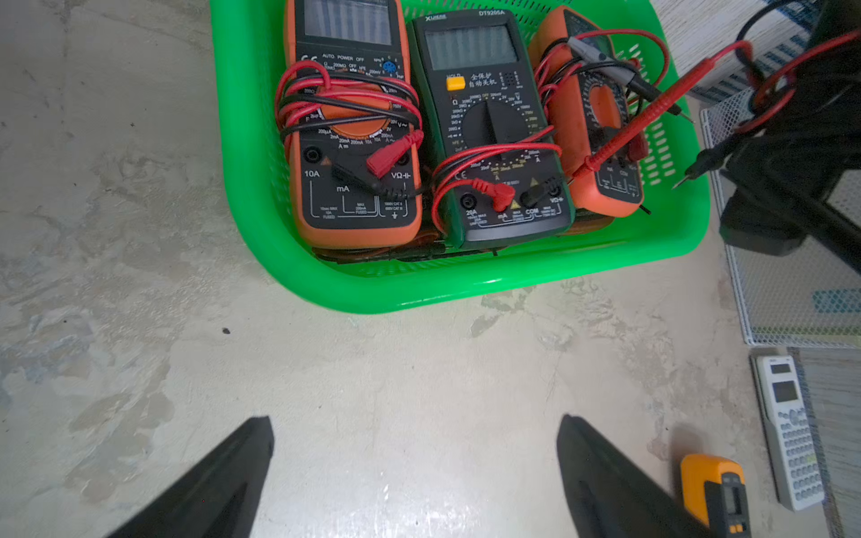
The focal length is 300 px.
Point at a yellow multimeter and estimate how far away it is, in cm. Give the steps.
Position in the image: (713, 477)
Edges: (683, 499), (745, 493)
Size in pixels = sqrt((745 - 683)**2 + (499 - 493)**2) = 62 px
Actual size ~ 6.0 cm
Distance from the camera = focal length * actual size / size in pixels = 300 * 6.0 / 62 = 29.0 cm
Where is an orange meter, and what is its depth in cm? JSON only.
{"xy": [345, 34], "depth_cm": 18.7}
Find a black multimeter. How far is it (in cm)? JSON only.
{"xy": [467, 51], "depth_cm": 20.7}
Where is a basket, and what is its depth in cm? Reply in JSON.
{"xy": [381, 286], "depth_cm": 15.0}
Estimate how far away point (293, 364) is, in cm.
21.2
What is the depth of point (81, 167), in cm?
19.1
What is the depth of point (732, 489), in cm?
29.0
